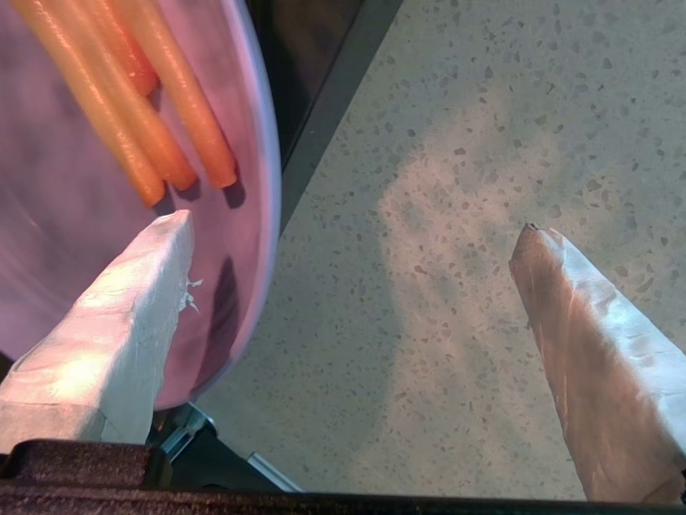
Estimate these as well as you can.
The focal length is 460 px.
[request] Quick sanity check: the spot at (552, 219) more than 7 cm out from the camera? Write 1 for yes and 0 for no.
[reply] 1
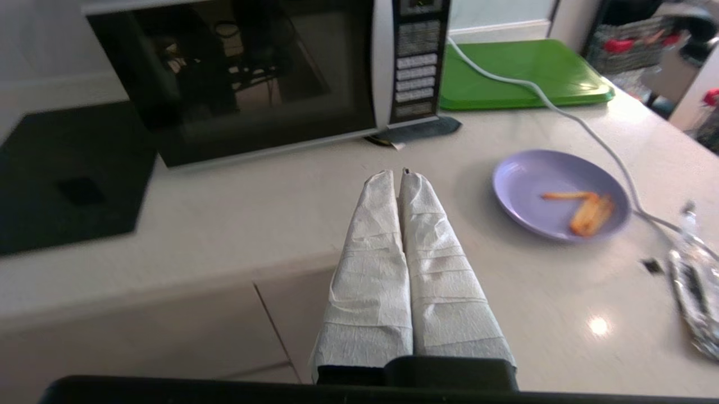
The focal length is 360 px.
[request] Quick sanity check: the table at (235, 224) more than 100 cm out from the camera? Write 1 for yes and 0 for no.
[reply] 0
